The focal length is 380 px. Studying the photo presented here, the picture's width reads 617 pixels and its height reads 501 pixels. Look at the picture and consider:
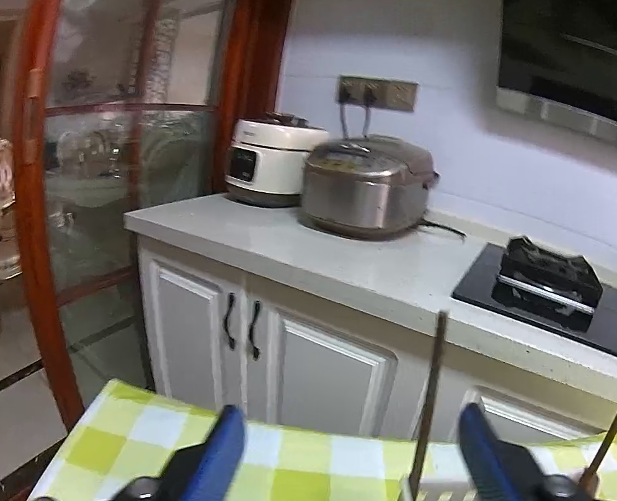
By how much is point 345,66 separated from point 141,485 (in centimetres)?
124.7

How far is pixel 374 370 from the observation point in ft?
2.019

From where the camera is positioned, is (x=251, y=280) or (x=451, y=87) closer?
(x=251, y=280)

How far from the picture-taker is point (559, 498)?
0.055 m

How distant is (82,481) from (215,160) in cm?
113.9

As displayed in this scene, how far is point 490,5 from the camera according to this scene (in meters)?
0.840

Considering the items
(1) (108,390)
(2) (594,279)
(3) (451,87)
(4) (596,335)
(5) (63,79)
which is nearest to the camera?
(1) (108,390)

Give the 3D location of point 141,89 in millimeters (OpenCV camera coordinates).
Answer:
(-492, -484, 978)

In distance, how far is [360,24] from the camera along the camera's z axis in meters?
1.066

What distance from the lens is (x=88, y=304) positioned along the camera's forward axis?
99.8cm

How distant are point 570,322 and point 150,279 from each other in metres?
0.931

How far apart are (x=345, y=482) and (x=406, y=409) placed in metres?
0.305

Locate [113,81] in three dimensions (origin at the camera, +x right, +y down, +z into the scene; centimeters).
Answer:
(-53.9, -48.1, 88.3)

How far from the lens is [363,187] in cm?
76.6

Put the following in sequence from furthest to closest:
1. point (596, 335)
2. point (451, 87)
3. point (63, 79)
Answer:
1. point (451, 87)
2. point (63, 79)
3. point (596, 335)

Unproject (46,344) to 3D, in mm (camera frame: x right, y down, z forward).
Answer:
(-722, 214, 841)

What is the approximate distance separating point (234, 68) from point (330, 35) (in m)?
0.335

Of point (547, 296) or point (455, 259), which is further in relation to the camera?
point (455, 259)

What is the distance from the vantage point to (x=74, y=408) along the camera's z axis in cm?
94.1

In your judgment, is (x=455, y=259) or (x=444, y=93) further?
(x=444, y=93)

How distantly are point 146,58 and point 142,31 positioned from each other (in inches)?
3.44

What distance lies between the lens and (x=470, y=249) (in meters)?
0.849

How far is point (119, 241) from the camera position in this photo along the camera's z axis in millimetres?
1070
